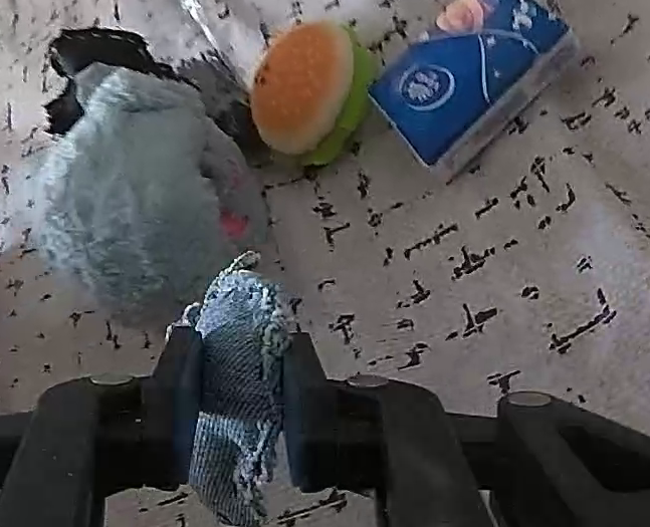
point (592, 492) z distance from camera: 7.0 cm
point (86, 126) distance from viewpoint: 26.0 cm
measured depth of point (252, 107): 29.4 cm
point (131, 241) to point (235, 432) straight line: 12.2 cm
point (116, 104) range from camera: 26.0 cm
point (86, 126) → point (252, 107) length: 6.9 cm
